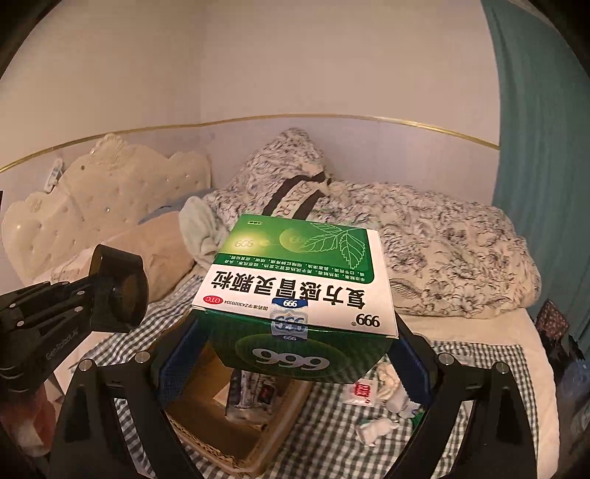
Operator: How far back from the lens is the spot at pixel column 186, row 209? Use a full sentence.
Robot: Along the camera's viewing axis, the spot at pixel column 186, row 209 is 82 cm out.
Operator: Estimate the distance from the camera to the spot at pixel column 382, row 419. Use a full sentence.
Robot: The depth of the spot at pixel column 382, row 419 is 28 cm.
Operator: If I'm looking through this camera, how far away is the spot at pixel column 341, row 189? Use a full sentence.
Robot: Seen from the camera, the spot at pixel column 341, row 189 lies at a depth of 93 cm.
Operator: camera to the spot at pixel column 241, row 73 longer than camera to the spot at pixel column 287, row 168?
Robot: yes
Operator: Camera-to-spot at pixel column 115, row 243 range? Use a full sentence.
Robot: From where the picture was taken, the spot at pixel column 115, row 243 is about 62 cm away.
